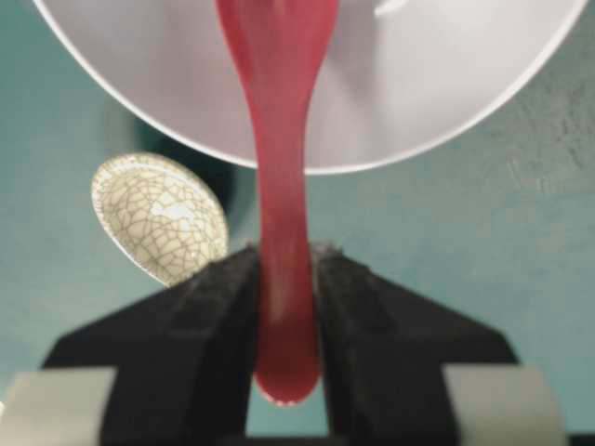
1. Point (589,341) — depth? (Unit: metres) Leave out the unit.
0.312
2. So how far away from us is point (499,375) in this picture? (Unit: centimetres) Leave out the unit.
7.8
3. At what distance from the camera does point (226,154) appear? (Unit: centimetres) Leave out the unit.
20.3
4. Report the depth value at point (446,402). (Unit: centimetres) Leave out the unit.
7.5
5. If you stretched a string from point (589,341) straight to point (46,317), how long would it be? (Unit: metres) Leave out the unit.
0.325
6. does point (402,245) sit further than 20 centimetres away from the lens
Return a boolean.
True
